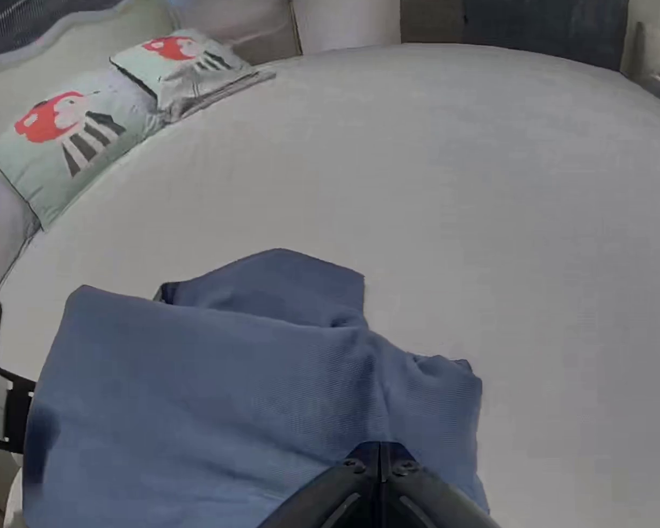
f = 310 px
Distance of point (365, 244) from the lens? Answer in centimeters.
Approximately 19.4 centimeters.
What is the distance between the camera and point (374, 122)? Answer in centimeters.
Approximately 34.1 centimeters.
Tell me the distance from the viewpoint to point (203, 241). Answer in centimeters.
Approximately 24.3 centimeters.
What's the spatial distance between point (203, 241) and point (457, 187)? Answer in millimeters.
Approximately 206 millimeters.
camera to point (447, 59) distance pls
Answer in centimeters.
Approximately 64.4 centimeters.
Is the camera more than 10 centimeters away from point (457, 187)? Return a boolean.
True
